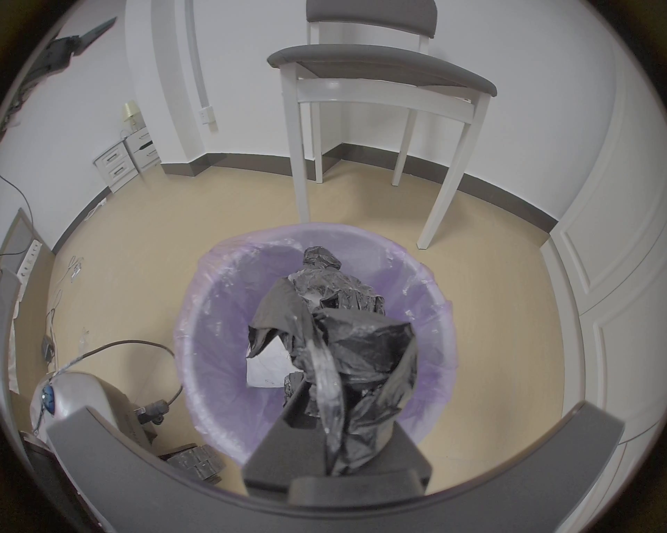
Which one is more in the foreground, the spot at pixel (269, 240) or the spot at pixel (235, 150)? spot at pixel (269, 240)
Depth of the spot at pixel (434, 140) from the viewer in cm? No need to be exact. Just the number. 63
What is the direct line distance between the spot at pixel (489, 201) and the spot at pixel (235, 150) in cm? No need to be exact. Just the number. 132
